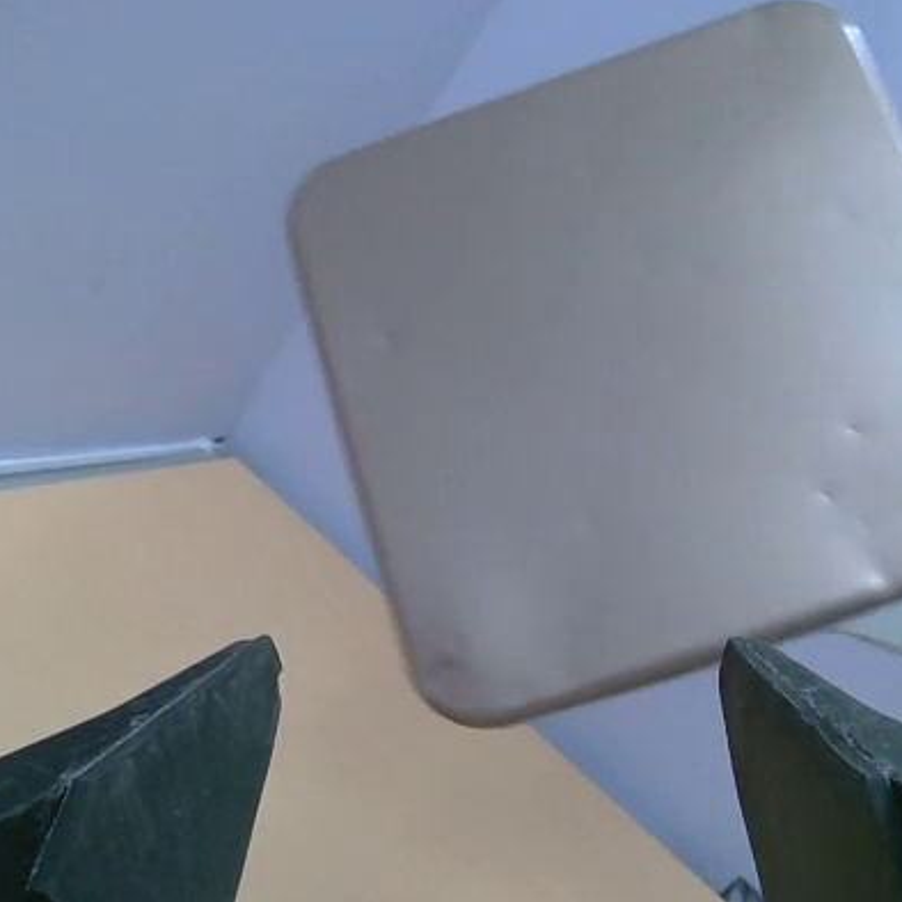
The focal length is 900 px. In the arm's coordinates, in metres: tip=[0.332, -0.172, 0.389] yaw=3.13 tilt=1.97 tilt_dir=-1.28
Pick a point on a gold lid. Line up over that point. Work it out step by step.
Gold lid: at (676, 360)
Where the gripper would land: below the image
Error right in the image ~ 0.022 m
Error up in the image ~ 0.119 m
Image right, in the arm's axes = (cos(yaw), sin(yaw)) = (cos(3.13), sin(3.13)) = (-1.000, 0.012)
Image up, in the arm's axes = (-sin(yaw), cos(yaw)) = (-0.012, -1.000)
Move = error right * image right + error up * image up = 0.022 * (-1.000, 0.012) + 0.119 * (-0.012, -1.000) = (-0.023, -0.119) m
New position = tip + move = (0.332, -0.172) + (-0.023, -0.119) = (0.309, -0.291) m
Distance to move = sqrt((-0.023)**2 + (-0.119)**2) = 0.121 m
Already lined up (within 0.02 m)? 0.121 >= 0.02, so no
